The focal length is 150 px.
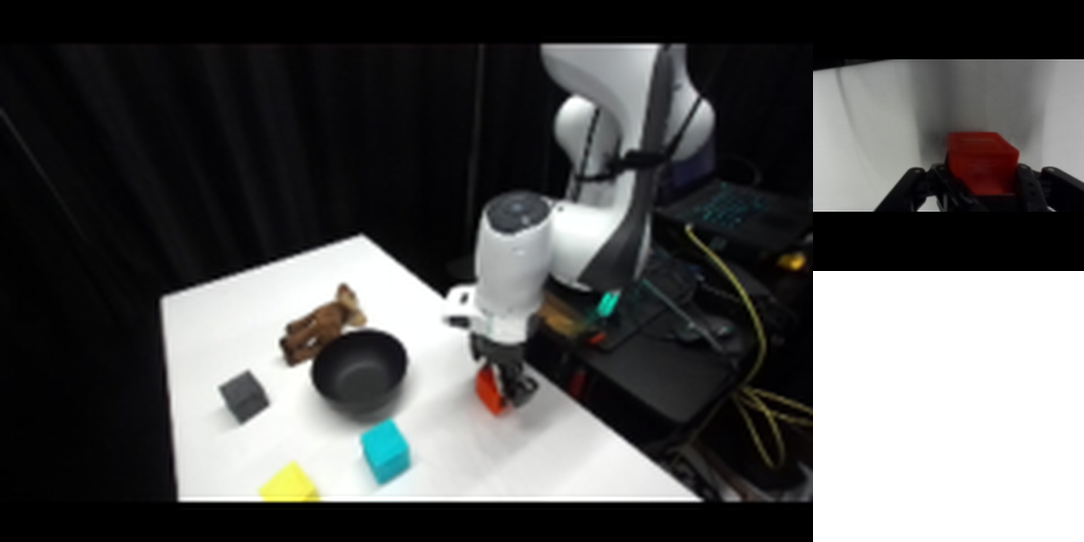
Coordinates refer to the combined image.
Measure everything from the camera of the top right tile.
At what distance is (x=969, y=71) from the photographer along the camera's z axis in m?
0.155

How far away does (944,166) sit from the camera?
11.9cm

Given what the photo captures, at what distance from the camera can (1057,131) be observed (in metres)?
0.166

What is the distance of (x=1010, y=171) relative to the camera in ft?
0.373

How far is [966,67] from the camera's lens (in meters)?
0.154

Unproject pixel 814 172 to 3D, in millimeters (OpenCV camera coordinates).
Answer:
(-170, 44, 185)

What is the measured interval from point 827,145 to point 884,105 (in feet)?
0.288

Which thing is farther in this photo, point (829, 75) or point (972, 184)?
point (829, 75)

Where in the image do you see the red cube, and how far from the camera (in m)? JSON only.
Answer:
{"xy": [981, 159], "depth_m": 0.110}

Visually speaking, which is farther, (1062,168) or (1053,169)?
(1062,168)

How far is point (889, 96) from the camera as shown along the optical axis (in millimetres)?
162

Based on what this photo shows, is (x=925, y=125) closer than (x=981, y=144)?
No

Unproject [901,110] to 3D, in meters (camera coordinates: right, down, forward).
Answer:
(-0.053, -0.030, 0.165)

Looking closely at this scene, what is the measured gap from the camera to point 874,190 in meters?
0.188

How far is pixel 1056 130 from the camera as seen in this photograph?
6.52 inches

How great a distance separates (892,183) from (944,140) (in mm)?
87

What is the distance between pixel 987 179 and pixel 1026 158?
8.6cm

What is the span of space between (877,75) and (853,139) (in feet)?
0.264
